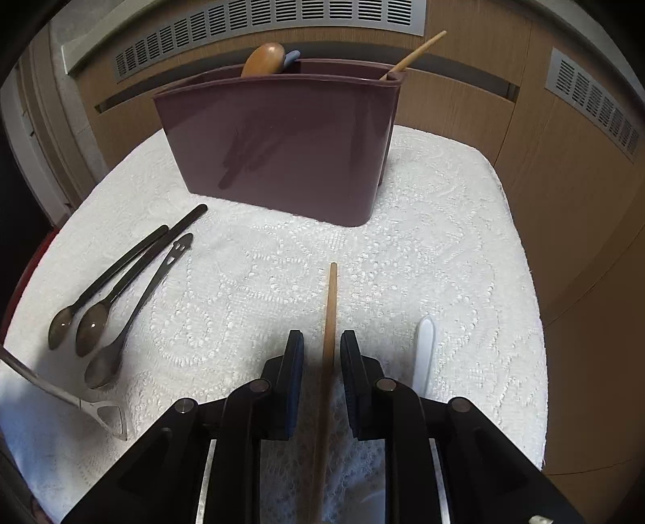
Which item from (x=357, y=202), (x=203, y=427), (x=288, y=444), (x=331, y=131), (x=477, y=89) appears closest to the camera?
(x=203, y=427)

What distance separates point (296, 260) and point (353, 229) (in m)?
0.048

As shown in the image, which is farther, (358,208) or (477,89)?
(477,89)

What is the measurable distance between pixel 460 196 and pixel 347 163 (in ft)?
0.451

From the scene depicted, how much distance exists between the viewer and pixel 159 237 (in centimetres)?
17.1

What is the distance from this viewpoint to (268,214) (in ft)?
0.603

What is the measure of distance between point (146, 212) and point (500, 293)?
0.310 m

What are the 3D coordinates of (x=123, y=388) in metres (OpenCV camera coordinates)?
(-0.122, 0.070, 0.104)

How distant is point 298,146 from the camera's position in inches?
5.23

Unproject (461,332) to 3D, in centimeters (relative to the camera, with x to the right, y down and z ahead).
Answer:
(8.3, 3.5, 12.7)

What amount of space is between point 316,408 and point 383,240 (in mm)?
116

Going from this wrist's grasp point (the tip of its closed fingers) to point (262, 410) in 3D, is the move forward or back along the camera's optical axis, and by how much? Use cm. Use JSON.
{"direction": "back", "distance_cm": 5.9}

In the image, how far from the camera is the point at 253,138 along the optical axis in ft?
0.448

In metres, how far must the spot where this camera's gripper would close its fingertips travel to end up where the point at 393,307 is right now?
0.045

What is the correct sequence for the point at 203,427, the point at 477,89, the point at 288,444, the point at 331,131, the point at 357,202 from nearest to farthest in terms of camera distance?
1. the point at 203,427
2. the point at 288,444
3. the point at 331,131
4. the point at 357,202
5. the point at 477,89

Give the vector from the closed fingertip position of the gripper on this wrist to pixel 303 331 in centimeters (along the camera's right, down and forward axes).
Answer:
(-1.0, -0.6, 0.1)

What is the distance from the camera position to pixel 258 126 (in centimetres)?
12.8

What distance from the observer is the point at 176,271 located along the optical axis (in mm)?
154

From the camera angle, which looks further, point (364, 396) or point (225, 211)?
point (225, 211)

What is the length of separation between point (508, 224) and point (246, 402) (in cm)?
24.7

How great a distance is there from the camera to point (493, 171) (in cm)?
29.0

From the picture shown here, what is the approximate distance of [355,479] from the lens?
8.5 cm

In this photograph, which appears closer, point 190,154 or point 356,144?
point 356,144

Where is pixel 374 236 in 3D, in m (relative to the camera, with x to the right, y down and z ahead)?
(0.037, -0.026, 0.170)

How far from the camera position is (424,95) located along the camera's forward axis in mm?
255

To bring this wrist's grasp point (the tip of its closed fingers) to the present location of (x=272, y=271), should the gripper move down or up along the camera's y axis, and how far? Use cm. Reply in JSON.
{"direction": "up", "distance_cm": 3.8}

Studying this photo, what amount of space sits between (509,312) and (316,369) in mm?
133
